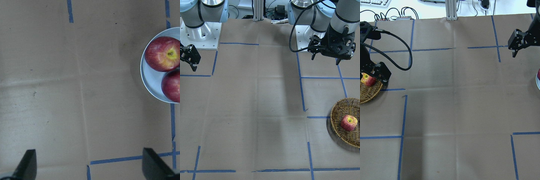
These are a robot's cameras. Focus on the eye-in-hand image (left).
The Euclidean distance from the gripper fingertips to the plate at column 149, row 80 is 13 in.
